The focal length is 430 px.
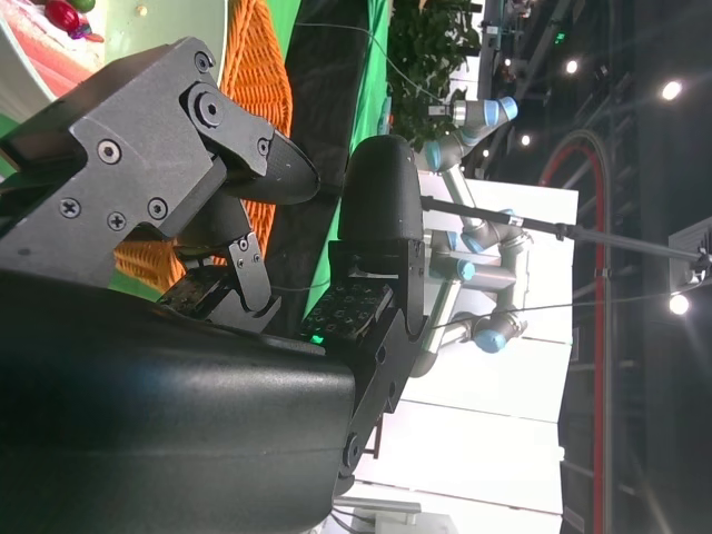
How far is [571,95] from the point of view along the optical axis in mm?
5106

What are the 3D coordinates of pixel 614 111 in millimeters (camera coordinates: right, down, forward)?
(2573, -1570, 4354)

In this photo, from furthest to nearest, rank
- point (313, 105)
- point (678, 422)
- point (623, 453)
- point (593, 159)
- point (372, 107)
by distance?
point (593, 159) > point (623, 453) > point (678, 422) > point (372, 107) > point (313, 105)

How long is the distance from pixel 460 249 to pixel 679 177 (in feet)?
8.81

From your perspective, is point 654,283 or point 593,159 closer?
point 654,283

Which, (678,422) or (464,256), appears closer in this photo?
(464,256)

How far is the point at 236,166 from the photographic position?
0.13m

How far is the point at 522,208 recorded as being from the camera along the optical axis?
2.10 metres

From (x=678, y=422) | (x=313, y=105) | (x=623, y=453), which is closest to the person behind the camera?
(x=313, y=105)

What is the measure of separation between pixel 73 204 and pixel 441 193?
210.3cm

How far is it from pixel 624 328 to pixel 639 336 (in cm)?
20.5

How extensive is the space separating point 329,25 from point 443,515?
1539 millimetres

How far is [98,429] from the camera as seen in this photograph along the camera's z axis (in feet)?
0.22

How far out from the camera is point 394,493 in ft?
6.11

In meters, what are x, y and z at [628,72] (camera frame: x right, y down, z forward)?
(2.563, -1.861, 4.115)

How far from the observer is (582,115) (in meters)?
4.92

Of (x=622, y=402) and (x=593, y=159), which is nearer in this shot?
(x=622, y=402)

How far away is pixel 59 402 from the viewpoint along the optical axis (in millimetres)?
64

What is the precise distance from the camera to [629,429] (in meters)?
3.73

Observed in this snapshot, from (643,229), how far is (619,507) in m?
2.37

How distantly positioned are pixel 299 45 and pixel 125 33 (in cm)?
84.2

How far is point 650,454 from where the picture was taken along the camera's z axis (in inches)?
130.23

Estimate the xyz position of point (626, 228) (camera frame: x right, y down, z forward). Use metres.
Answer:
(2.667, -0.374, 4.312)
